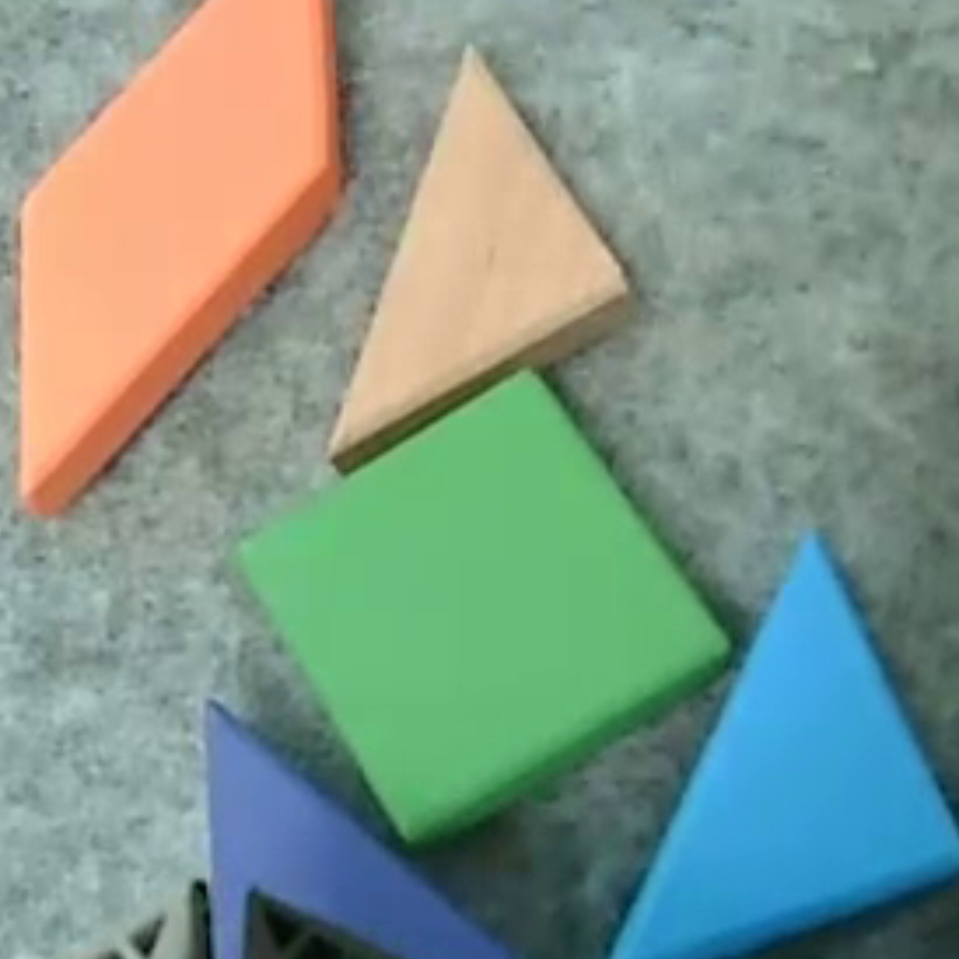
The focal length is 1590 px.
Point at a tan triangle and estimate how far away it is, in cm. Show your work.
Position in the image: (474, 264)
Edge pixels: (392, 255), (606, 330)
Span in the image = √((606 - 392)² + (330 - 255)²) = 227 px
Actual span ≈ 2.4 cm
Distance from the camera = focal length · actual span / span in the image = 1590 · 2.4 / 227 = 16.8 cm
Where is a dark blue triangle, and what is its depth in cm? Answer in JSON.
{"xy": [393, 911], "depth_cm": 13.7}
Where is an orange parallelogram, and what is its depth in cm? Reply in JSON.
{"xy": [176, 197], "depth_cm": 17.2}
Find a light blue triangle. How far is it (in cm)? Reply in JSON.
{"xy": [789, 796], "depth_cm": 13.7}
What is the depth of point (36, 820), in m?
0.162
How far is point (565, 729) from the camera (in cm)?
14.6
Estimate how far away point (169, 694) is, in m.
0.163
